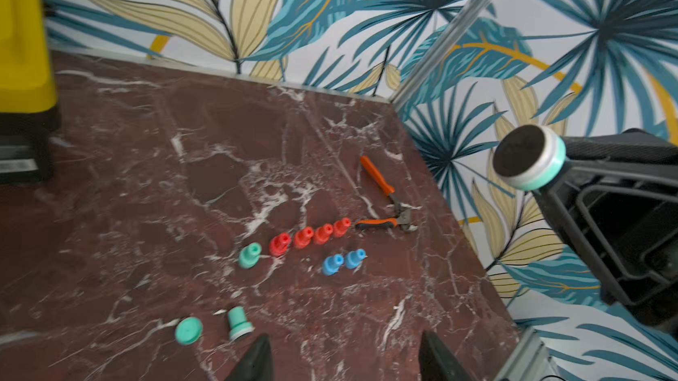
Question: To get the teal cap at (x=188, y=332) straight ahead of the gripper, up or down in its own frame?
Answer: down

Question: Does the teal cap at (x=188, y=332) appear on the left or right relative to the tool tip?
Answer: left

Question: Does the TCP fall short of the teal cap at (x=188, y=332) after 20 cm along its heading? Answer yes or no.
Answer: no

